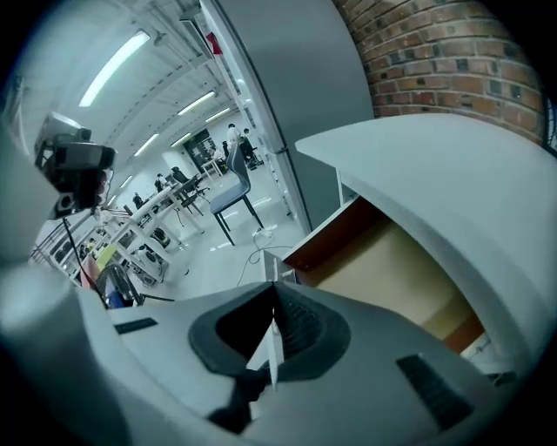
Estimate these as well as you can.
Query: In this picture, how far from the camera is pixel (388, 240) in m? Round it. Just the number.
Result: 0.24
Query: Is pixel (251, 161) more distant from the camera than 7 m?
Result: No
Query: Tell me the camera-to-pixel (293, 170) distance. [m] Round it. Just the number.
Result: 0.59
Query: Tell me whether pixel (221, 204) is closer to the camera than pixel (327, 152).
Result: No
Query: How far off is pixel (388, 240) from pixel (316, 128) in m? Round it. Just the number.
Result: 0.51
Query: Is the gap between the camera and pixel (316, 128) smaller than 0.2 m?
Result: No
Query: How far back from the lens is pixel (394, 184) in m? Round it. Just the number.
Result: 0.08
